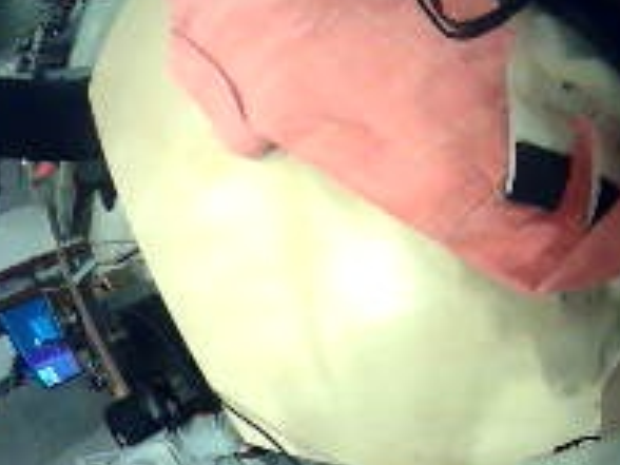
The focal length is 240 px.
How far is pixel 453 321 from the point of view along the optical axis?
12.5 cm

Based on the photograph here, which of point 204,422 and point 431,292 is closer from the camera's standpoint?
point 431,292

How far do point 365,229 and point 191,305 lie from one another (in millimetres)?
233

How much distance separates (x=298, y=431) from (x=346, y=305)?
0.598ft

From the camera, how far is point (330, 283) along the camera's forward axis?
0.163m

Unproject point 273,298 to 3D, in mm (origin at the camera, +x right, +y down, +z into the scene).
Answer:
(-30, 55, 192)

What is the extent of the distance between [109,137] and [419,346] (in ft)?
1.635

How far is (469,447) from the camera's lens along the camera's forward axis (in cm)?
11.5

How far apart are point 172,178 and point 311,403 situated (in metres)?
0.277

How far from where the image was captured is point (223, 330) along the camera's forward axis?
238 millimetres

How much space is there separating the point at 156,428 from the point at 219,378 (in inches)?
58.02

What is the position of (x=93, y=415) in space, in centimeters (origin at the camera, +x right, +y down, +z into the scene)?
(-180.8, 140.2, 102.4)

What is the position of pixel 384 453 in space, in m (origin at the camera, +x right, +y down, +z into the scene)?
(0.081, 0.196, 0.153)

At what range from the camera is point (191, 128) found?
0.208m

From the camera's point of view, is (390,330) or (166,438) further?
(166,438)

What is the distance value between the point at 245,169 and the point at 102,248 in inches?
134.01

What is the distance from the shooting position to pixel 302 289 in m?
0.176

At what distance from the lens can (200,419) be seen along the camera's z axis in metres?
0.767

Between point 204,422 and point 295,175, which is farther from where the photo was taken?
point 204,422

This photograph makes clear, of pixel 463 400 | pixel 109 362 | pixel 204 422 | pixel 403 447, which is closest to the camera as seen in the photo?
pixel 463 400

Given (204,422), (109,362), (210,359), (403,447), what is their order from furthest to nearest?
(204,422) > (109,362) > (210,359) > (403,447)

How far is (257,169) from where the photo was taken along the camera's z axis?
0.179m

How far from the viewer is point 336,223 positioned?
0.509 ft
